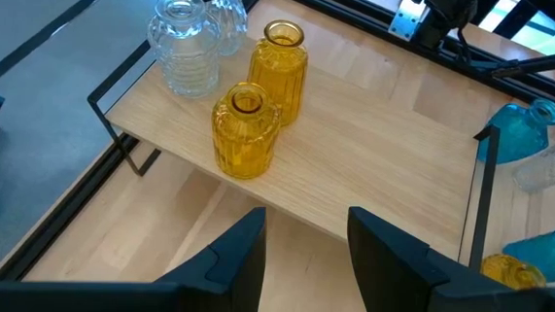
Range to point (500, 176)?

55.3 cm

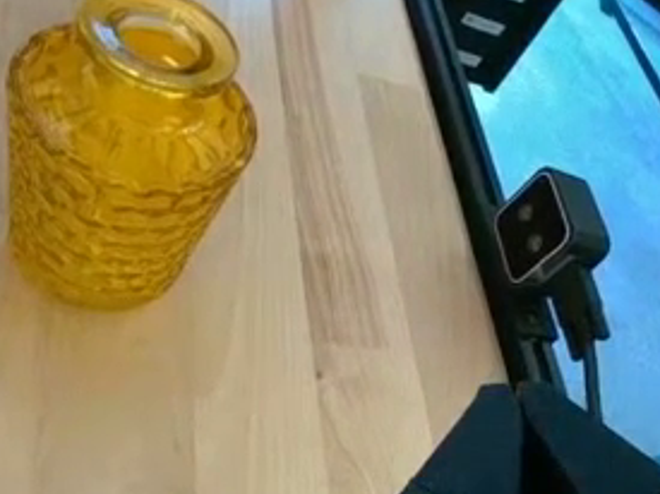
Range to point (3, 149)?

31.4 cm

